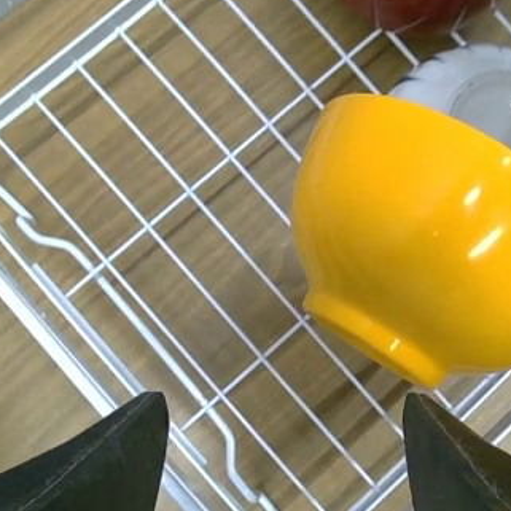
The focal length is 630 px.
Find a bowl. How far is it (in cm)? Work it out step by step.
Position in the image: (438, 268)
Opposite edges: (364, 354), (504, 145)
Apparent size = √((504 - 364)² + (354 - 145)²) = 252 px
Physical size ≈ 7.2 cm
Distance from the camera = focal length × physical size / apparent size = 630 × 7.2 / 252 = 18.0 cm
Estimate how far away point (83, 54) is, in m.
0.310
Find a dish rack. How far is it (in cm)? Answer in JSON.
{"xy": [117, 196], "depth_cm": 34.8}
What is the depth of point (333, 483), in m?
0.346
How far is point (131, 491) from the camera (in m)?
0.117
